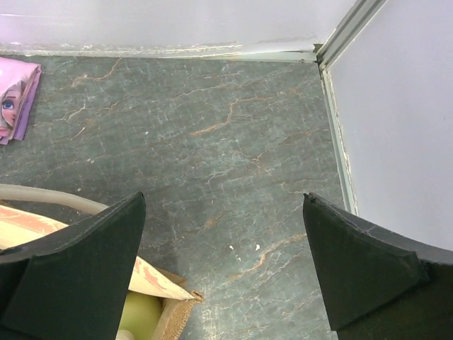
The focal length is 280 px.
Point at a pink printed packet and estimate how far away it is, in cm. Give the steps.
Pixel: (19, 76)
Edge pixels: (20, 61), (20, 139)
Span in pixels = 139 - 61 = 78 px
True span ≈ 13.8 cm
Depth = focal length × true span / span in pixels = 280 × 13.8 / 78 = 49.5 cm
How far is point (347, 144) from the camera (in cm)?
57.9
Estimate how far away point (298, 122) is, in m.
0.57
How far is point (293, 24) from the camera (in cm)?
54.7
